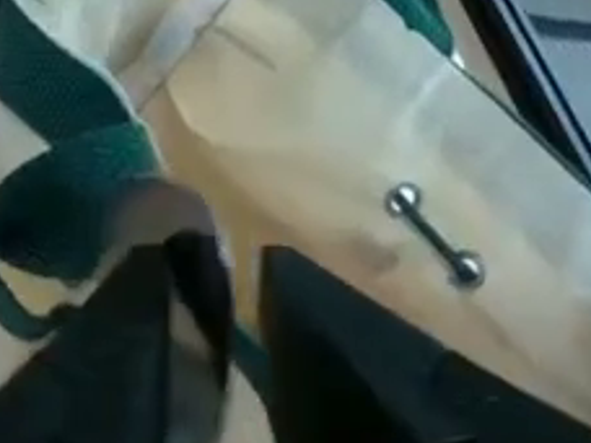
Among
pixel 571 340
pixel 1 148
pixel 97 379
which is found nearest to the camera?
pixel 97 379

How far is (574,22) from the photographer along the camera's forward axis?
7.817 ft

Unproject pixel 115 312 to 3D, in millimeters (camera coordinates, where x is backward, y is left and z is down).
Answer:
(-83, 18, 9)

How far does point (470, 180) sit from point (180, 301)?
0.131 m

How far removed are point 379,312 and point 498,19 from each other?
0.422m

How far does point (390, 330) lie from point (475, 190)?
0.446 feet

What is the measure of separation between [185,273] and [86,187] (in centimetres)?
4.6

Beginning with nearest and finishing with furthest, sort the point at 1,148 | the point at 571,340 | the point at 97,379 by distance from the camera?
the point at 97,379 < the point at 1,148 < the point at 571,340

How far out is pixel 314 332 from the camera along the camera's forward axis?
0.085 meters

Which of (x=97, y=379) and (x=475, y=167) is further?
(x=475, y=167)

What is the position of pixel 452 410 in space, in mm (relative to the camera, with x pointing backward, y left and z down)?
(-70, -12, 15)

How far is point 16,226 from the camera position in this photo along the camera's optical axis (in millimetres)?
146

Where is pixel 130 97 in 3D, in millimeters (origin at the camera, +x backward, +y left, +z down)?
(-224, 45, -34)

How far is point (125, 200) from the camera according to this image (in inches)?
5.24

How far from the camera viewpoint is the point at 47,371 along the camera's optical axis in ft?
0.229

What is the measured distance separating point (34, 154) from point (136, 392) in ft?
0.293

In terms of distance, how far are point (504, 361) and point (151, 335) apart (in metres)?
0.149

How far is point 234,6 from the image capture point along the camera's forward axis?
21.9cm

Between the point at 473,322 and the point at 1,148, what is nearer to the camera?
the point at 1,148

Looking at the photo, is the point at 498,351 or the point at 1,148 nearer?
the point at 1,148

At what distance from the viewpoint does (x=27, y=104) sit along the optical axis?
150mm

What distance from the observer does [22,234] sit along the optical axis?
0.481 feet

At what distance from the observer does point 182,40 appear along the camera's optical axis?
0.726 ft
